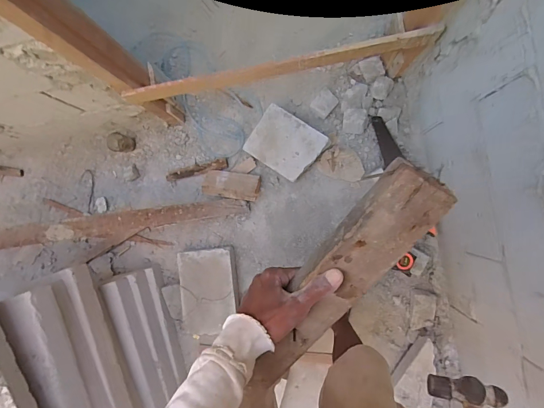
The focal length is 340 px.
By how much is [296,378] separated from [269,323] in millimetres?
1019

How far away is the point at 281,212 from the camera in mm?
1278

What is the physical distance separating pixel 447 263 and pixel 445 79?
1.917 feet

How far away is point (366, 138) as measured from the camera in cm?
122.7

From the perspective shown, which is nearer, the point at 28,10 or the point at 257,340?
the point at 257,340

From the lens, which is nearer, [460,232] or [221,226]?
[460,232]

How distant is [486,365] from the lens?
0.974m

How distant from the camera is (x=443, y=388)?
18.37 inches

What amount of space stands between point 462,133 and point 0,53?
42.98 inches

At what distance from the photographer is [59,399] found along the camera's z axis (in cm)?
80.9

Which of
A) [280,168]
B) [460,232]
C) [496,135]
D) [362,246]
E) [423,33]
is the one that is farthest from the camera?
[280,168]

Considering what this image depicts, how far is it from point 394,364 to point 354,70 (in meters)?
1.084

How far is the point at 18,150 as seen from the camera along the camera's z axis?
1.376m

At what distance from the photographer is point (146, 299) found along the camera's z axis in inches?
47.54

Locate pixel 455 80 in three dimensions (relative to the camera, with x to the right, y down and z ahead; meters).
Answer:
(0.479, -0.322, 0.875)

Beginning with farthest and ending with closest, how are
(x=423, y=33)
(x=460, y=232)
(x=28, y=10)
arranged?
(x=460, y=232), (x=423, y=33), (x=28, y=10)

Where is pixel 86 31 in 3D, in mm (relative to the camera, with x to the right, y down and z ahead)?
(-396, -369, 719)

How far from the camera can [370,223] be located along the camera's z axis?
0.366 meters

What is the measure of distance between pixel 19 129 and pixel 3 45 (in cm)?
55.0

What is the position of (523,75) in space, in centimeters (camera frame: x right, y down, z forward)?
(46.3, -23.7, 61.8)

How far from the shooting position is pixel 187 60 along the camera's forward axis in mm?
1330

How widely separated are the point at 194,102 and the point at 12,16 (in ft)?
2.428

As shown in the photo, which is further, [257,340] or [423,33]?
[423,33]
